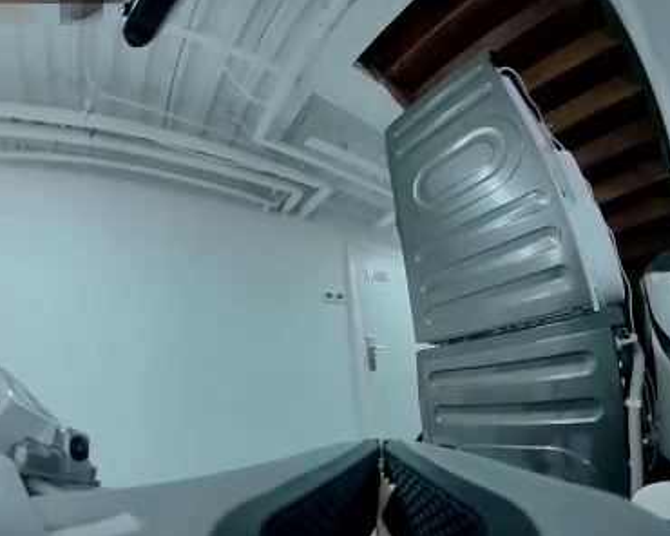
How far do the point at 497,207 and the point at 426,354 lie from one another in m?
0.426

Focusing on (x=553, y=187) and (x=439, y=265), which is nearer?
(x=553, y=187)

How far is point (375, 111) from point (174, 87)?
1324 millimetres

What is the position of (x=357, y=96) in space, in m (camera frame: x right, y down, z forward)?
(0.104, -1.037, 1.555)

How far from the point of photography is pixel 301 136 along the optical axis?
2028 mm

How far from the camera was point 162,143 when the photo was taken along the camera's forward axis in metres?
1.656

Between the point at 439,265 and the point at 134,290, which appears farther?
the point at 134,290

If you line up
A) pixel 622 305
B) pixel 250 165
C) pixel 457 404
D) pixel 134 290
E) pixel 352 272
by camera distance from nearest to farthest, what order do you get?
pixel 622 305
pixel 457 404
pixel 134 290
pixel 250 165
pixel 352 272

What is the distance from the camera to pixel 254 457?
5.205ft

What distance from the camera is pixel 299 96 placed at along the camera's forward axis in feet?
5.093

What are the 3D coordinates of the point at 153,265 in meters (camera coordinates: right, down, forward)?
(-1.221, -0.044, 1.740)

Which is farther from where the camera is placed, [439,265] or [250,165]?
[250,165]

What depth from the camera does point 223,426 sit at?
1582 millimetres

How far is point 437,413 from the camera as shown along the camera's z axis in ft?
2.039

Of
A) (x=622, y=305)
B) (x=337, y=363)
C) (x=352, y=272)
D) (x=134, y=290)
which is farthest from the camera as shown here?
(x=352, y=272)

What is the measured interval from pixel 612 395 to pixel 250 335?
196.7 cm

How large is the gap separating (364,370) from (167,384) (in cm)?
152.1

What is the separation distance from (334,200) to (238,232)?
99.7 cm

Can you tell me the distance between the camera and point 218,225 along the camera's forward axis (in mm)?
2084

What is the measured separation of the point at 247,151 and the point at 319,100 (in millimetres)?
667

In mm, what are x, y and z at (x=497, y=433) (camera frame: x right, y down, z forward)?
(356, 371, 475)

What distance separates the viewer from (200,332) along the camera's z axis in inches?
68.89

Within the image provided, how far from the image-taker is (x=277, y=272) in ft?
7.243
